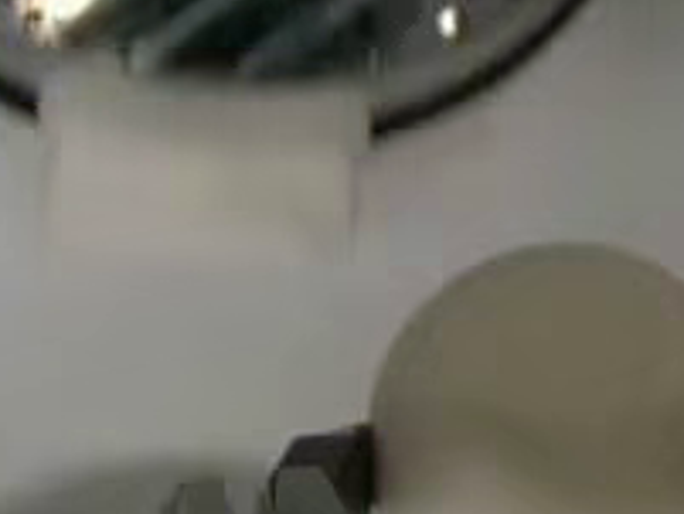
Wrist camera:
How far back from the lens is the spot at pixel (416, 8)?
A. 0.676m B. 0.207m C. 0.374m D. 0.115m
C
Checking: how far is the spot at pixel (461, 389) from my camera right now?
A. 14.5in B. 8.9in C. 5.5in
B
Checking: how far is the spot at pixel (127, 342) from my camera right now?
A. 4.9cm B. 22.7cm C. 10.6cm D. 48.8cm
D
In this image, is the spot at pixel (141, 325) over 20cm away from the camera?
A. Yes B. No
A
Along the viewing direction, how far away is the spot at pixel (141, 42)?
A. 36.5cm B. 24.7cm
A
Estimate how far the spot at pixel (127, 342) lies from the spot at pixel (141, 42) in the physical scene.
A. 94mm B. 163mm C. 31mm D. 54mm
B
